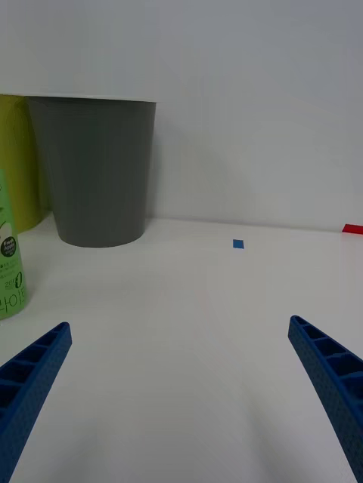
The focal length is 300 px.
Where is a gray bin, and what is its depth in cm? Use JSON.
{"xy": [94, 170], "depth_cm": 43.4}
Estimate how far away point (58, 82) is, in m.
0.55
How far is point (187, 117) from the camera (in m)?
0.56
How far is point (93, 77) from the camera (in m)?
0.54
